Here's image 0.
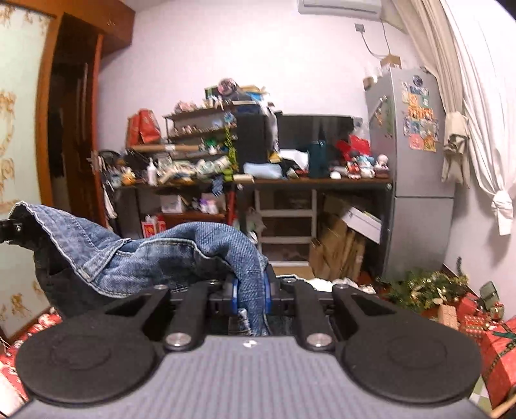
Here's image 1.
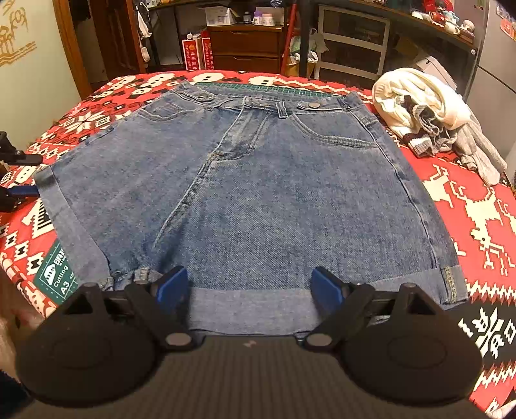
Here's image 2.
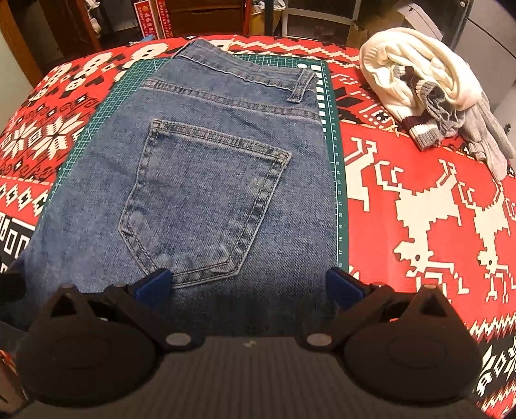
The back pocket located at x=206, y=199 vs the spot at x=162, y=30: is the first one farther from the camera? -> no
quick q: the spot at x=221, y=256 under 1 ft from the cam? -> yes
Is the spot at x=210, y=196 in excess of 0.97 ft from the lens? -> no
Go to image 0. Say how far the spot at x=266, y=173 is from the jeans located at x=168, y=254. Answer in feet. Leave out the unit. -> 4.4
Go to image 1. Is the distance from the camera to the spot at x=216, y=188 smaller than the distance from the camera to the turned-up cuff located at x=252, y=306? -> no
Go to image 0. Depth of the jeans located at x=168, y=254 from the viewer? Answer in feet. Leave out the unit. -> 0.4
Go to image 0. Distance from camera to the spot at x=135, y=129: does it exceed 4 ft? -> yes
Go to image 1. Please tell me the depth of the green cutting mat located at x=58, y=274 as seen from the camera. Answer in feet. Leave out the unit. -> 0.6
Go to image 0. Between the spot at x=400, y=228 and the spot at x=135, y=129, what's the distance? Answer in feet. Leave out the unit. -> 7.1
